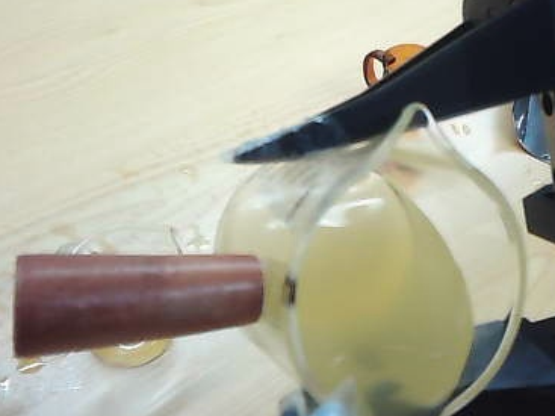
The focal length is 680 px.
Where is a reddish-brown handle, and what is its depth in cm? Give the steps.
Position in the image: (76, 301)
Opposite edges: (14, 305), (260, 305)
Size in the image = 260 − 14 = 246 px
Real size ≈ 4.5 cm
Distance from the camera = focal length × real size / size in the image = 680 × 4.5 / 246 = 12.4 cm
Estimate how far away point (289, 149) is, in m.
0.157
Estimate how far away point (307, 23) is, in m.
0.663
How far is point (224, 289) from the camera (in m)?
0.138
